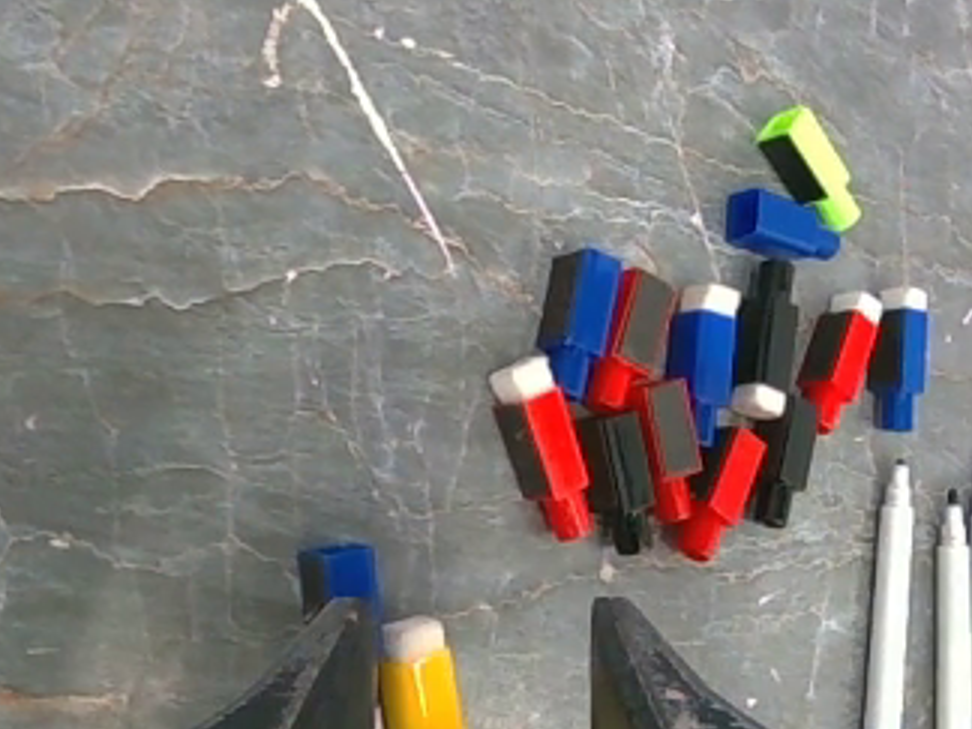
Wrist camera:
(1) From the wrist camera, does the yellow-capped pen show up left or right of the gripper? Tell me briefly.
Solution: I'd say left.
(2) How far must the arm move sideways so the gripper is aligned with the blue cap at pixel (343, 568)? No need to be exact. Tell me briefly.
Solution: 1 in to the left, approximately.
